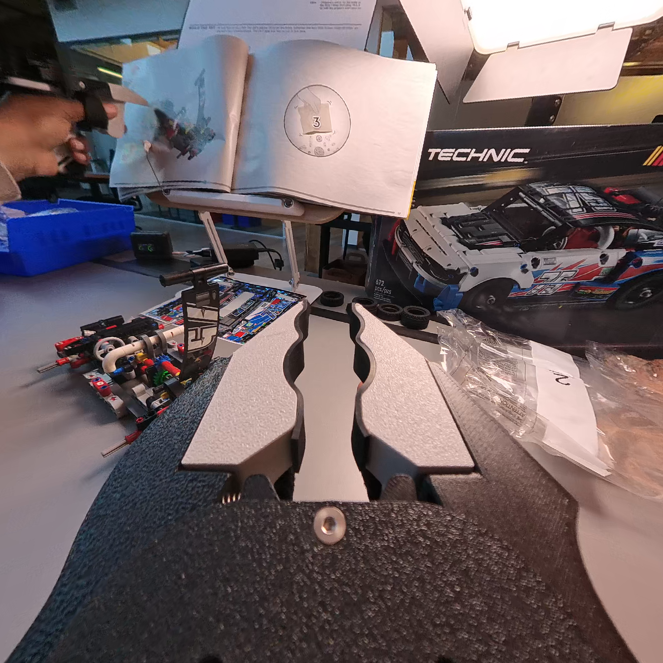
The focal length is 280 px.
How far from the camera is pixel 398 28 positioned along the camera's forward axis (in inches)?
114.67

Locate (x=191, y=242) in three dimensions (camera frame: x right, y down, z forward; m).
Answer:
(-1.859, -1.176, 3.692)

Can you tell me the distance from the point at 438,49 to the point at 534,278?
12.70 inches

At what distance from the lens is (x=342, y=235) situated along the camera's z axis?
155.90 inches

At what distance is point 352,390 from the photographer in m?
0.298

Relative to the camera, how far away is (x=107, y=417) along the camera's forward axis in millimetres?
245

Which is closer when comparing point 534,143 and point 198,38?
point 534,143

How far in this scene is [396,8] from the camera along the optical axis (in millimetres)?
2765

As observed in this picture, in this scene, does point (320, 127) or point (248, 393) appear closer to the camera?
point (248, 393)

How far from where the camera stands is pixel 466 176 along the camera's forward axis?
0.360 m

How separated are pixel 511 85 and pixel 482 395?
1.420 feet

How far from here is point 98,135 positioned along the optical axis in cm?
444.7

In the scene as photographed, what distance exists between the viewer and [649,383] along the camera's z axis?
0.280m

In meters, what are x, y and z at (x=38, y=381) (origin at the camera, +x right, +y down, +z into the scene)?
(-0.293, 0.050, 0.278)

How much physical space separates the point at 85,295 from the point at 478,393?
59.5 centimetres

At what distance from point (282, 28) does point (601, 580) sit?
2.097ft

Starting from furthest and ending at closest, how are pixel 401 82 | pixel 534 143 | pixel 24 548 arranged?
1. pixel 401 82
2. pixel 534 143
3. pixel 24 548

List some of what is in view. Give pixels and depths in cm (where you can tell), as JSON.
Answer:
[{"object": "open instruction booklet", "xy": [323, 118], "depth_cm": 35.0}, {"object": "sticker sheet", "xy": [251, 308], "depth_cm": 44.4}, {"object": "partly built Lego chassis", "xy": [136, 358]}, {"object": "blue bin", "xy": [64, 237], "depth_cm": 55.3}, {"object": "black spoiler blade", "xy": [199, 323], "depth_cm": 18.1}]
